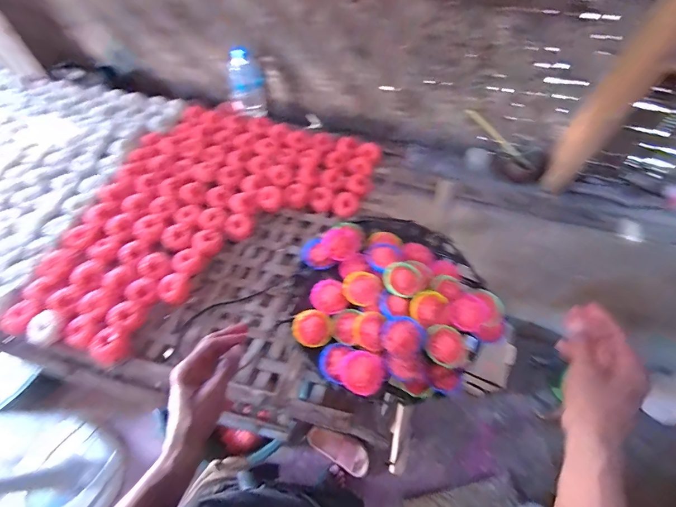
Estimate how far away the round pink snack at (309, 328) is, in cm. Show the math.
Edge pixels: (291, 328), (332, 328)
Physical span: about 6.9 cm
Span in pixels = 332 - 291 = 41 px
Focal length: about 320 px
Distance = focal length * physical span / span in pixels = 320 * 6.9 / 41 = 53.9 cm
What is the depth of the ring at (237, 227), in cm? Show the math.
Edge pixels: (224, 226), (254, 226)
Physical span: about 6.0 cm
Span in pixels = 254 - 224 = 30 px
Distance = focal length * physical span / span in pixels = 320 * 6.0 / 30 = 64.0 cm
